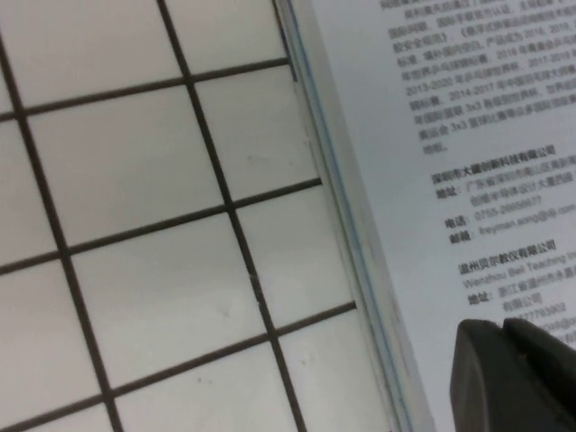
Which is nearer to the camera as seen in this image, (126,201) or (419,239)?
(126,201)

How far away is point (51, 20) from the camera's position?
0.595 feet

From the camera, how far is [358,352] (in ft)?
0.61

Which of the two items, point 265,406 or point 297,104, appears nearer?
point 265,406

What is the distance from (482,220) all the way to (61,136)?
15.2 centimetres

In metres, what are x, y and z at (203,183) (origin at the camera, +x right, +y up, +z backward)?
(-0.028, 0.011, -0.183)

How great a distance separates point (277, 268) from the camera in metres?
0.18

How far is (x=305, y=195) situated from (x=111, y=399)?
9.0 centimetres

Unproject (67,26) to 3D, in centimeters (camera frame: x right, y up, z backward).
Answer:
(-7.3, 6.3, -18.2)

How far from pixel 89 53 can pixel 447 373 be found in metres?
0.16

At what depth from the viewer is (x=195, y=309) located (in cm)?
17.5

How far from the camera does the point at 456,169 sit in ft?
0.68

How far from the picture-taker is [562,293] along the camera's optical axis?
20.9 cm

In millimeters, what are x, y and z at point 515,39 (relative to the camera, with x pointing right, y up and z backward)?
(94, 73, -225)

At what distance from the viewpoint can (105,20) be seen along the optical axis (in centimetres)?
18.6

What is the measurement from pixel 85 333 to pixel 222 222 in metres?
0.05

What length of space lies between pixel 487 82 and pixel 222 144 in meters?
0.11

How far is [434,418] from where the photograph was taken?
0.615ft

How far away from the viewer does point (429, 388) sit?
7.45 inches

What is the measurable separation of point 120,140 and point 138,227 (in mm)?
30
